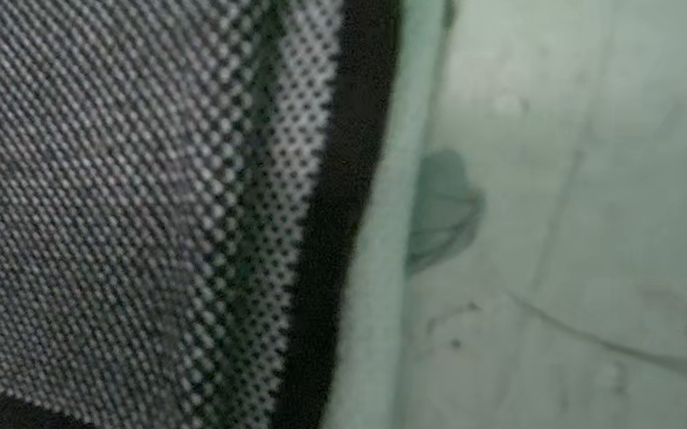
Give the depth of the spot at pixel [88, 167] relative to the camera. Answer in centimeters. Reply in plain English.
Answer: That's 8.6 cm.
In this image, is the spot at pixel [543, 91] over 20 cm away from the camera? (yes/no)
Answer: No
What is the Euclidean distance between the spot at pixel [330, 73] and the spot at pixel [543, 91] (centimeters)? Reply in plain English.
Answer: About 2.9 cm, straight-line.
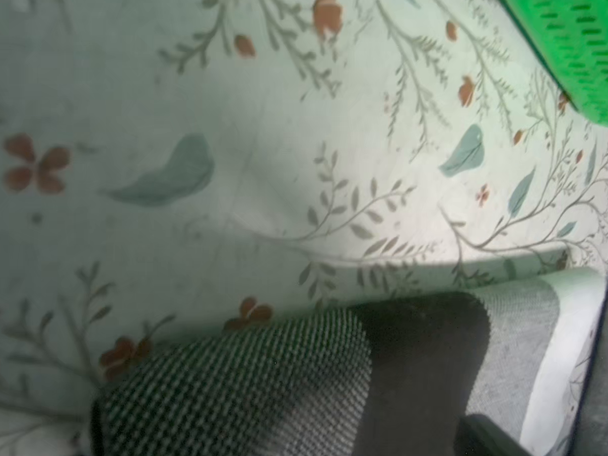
Give the depth of the spot at pixel [141, 199] relative to the camera. Answer in centimeters. Reply in plain English.
Answer: That's 8.5 cm.
In this image, is the spot at pixel [561, 50] over 6 cm away from the camera? (yes/no)
Answer: Yes
What is the Euclidean distance between the spot at pixel [141, 199] and the spot at pixel [0, 89] (centimeters)? Reply in plain English.
Answer: About 3.3 cm, straight-line.
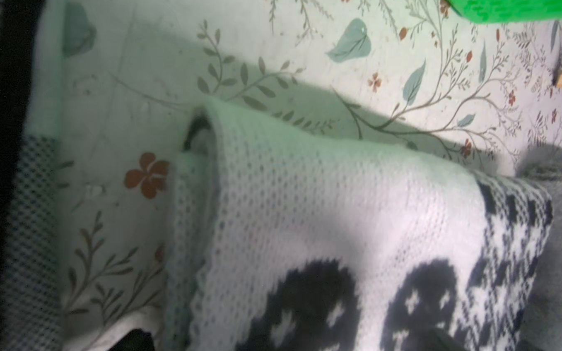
Give the depth of the spot at pixel [58, 122] relative to the camera. Answer in centimeters. Reply in plain English.
Answer: That's 8.5 cm.
In this image, is the spot at pixel [445, 181] over 20 cm away from the camera? (yes/no)
Answer: No
What is the Euclidean distance between the spot at pixel [346, 232] and the spot at pixel [445, 181] (centimeters)? Reply in plain English.
Answer: About 6.7 cm, straight-line.
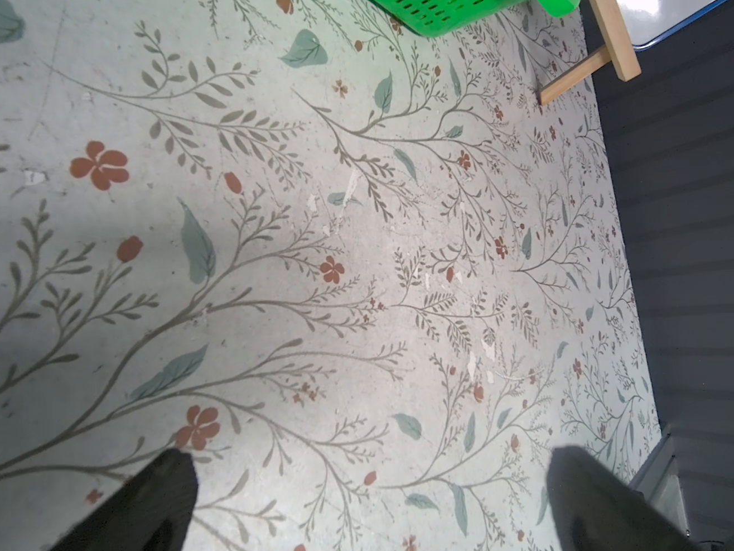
Give the depth of the spot at pixel [308, 4] relative to the camera. Answer in centimeters. Reply in plain English.
Answer: That's 20.5 cm.
In this image, is the spot at pixel [700, 221] over 20 cm away from the camera? (yes/no)
Answer: Yes
What is the Euclidean distance between the spot at pixel [698, 345] and the spot at pixel [700, 221] (centimeters)? Reply in plain English.
Answer: About 16.8 cm, straight-line.
